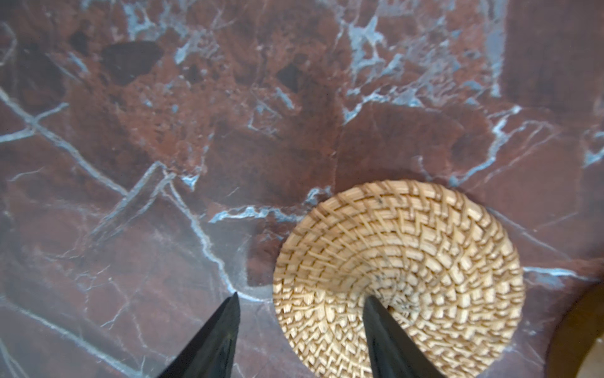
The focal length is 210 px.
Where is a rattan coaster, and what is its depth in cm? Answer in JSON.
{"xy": [401, 242], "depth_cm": 8.7}
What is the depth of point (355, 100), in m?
0.08
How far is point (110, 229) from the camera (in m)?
0.11
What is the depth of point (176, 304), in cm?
11.4
